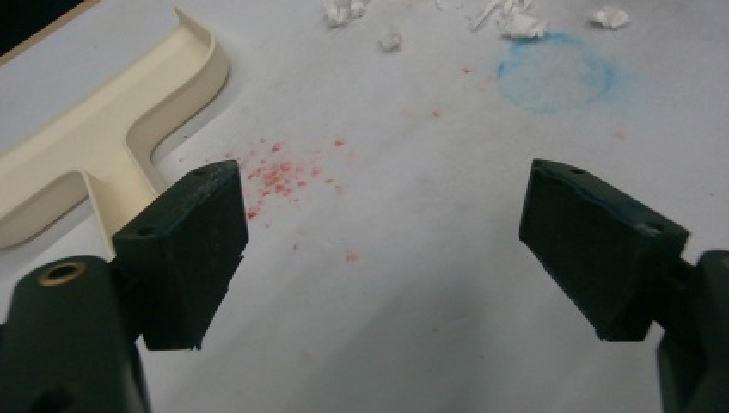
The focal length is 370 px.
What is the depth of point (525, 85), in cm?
16.3
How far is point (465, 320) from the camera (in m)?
0.121
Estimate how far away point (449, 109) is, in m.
0.167
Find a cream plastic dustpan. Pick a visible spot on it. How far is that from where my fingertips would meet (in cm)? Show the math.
Where the fingertips would meet: at (381, 190), depth ≈ 10.8 cm
Cream plastic dustpan: at (81, 159), depth ≈ 22.1 cm
Forward = object depth − fingertip depth = 22.1 − 10.8 = 11.3 cm
Right of the fingertips ≈ -17.3 cm
Down from the fingertips ≈ -2.4 cm
Distance = √(forward² + right² + down²) = √(11.3² + (-17.3)² + (-2.4)²) = 20.8 cm
